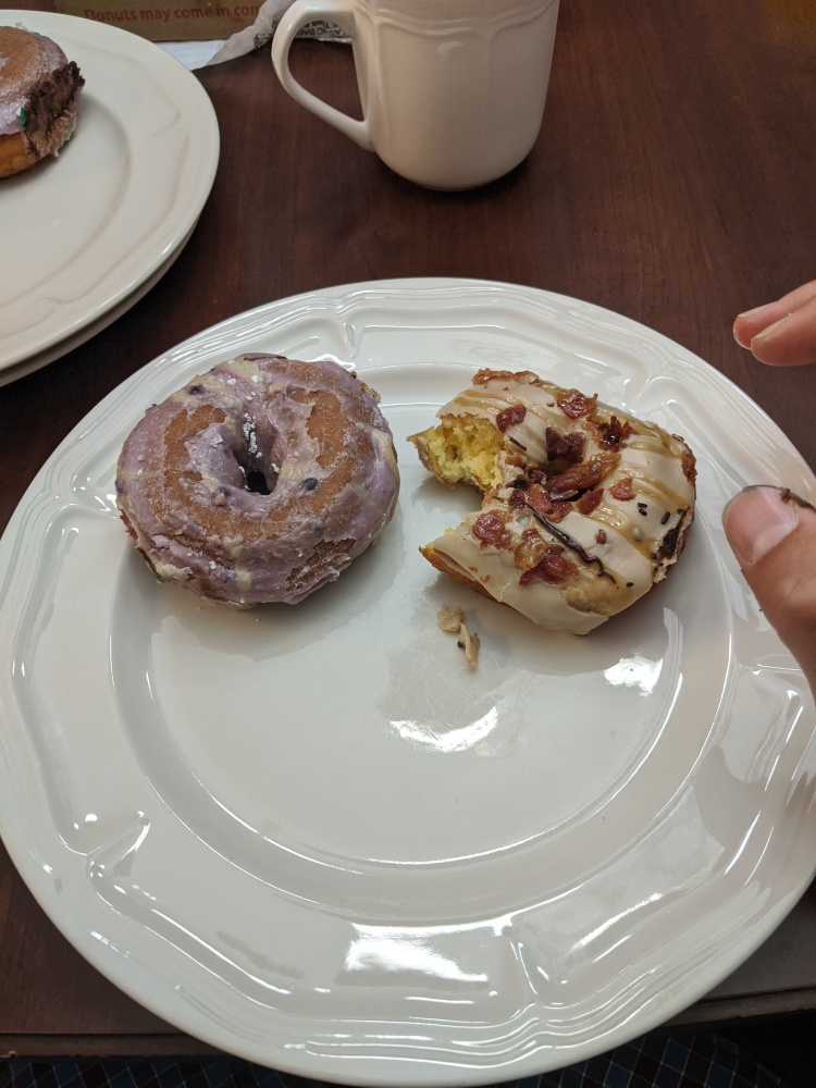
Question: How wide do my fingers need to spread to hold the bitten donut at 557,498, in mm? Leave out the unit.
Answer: 82

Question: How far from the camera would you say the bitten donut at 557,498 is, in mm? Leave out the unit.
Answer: 338

